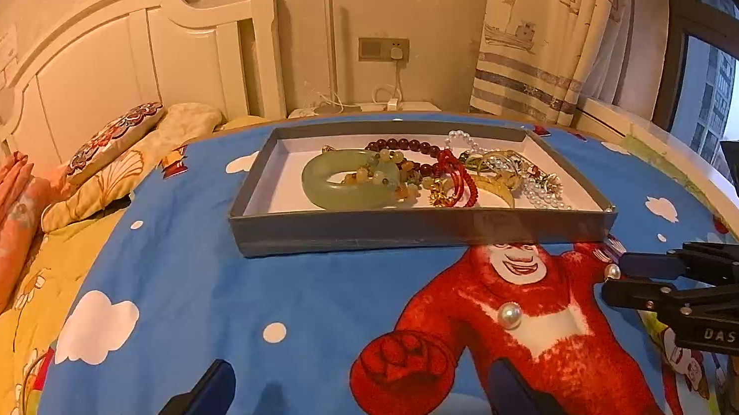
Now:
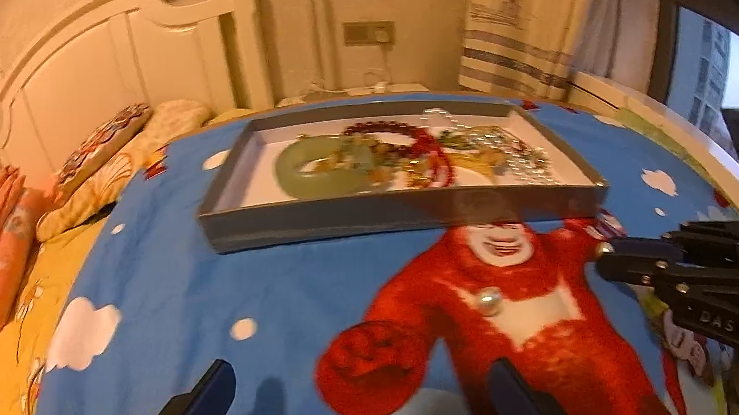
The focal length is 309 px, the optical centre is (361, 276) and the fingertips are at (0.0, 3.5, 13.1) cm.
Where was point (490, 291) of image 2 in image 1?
[510, 306]
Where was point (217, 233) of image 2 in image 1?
[246, 237]
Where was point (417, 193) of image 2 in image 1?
[440, 211]
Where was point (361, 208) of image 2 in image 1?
[388, 223]
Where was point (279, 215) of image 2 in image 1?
[308, 223]
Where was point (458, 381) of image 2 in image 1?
[483, 388]
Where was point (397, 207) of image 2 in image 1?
[422, 223]
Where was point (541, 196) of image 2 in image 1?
[554, 220]
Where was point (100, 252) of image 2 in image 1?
[116, 247]
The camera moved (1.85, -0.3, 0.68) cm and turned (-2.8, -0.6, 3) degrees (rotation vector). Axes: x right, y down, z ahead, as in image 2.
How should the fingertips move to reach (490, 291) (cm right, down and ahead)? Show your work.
Same point in image 1: (510, 306)
Lens distortion: too large to triangulate
Depth by eye ≈ 14.5 cm
Right of the camera ≈ 6.4 cm
Down from the camera ≈ 0.7 cm
Offset = (right, down, depth) - fingertips = (6.4, 0.7, 14.5) - (0.0, 3.5, 13.1) = (6.4, -2.8, 1.4) cm
Between the fingers? no
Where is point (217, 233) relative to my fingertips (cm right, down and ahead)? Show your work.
Same point in image 1: (246, 237)
Lens distortion: too large to triangulate
Depth by eye ≈ 17.4 cm
Right of the camera ≈ -8.8 cm
Down from the camera ≈ -2.7 cm
Offset = (right, down, depth) - fingertips = (-8.8, -2.7, 17.4) - (0.0, 3.5, 13.1) = (-8.8, -6.2, 4.3) cm
Between the fingers? no
